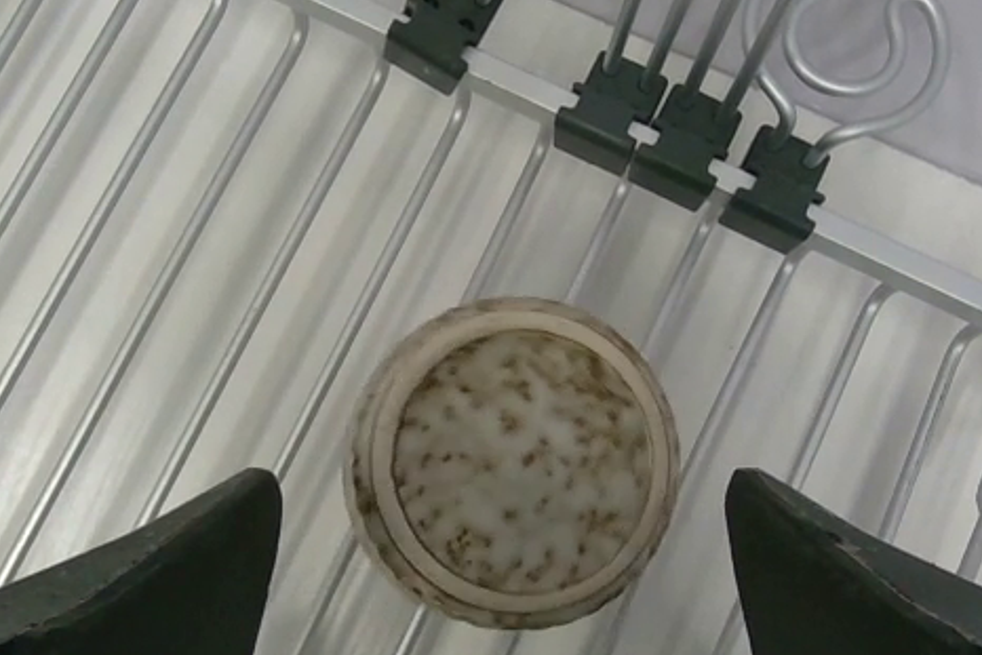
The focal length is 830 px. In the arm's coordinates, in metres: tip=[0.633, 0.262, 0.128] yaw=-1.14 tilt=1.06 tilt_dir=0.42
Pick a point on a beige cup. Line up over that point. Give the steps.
Beige cup: pixel (506, 462)
Spot straight below the gripper: (500, 489)
Offset right in the image ≈ 0.002 m
Offset up in the image ≈ 0.006 m
Image right, in the arm's axes = (cos(yaw), sin(yaw)) = (cos(-1.14), sin(-1.14)) = (0.418, -0.909)
Image up, in the arm's axes = (-sin(yaw), cos(yaw)) = (0.909, 0.418)
Move = offset right · image right + offset up · image up = 0.002 · (0.418, -0.909) + 0.006 · (0.909, 0.418) = (0.006, 0.001) m
Target = tip + move = (0.633, 0.262) + (0.006, 0.001) = (0.639, 0.263) m
Distance to move = √(0.006² + 0.001²) = 0.006 m
Already lined up (within 0.02 m)? 0.006 < 0.02, so yes
